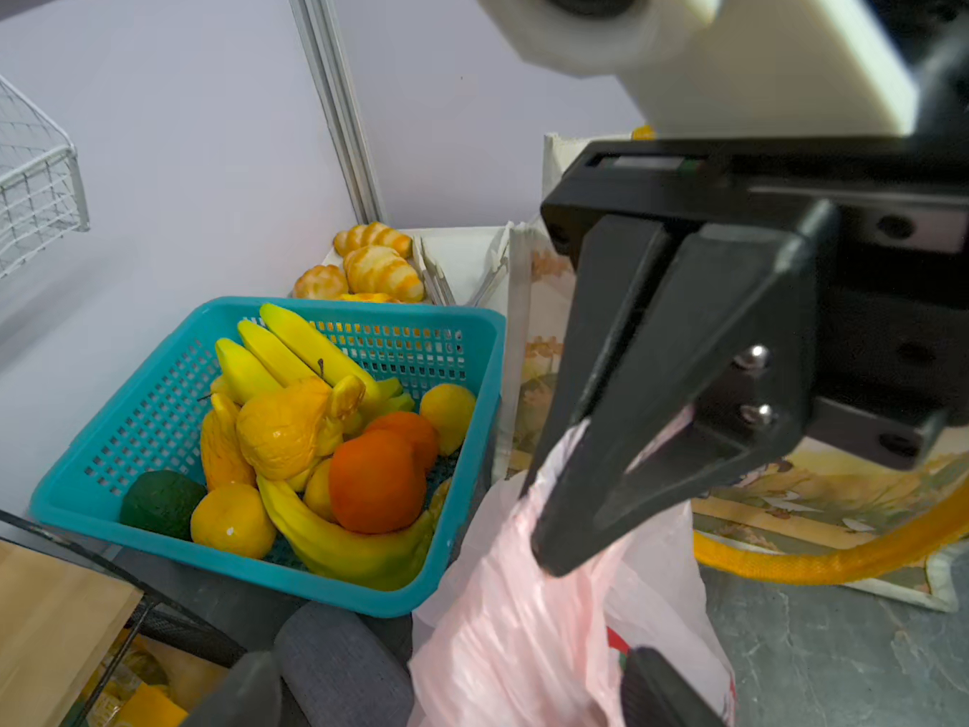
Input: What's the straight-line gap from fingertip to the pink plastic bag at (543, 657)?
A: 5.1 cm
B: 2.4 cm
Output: B
